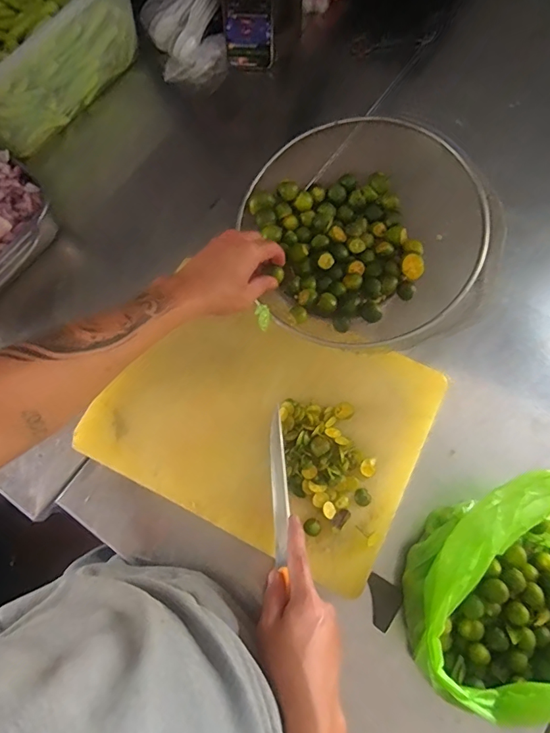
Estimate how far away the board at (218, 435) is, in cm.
57.1
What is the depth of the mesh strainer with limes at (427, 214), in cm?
59.1
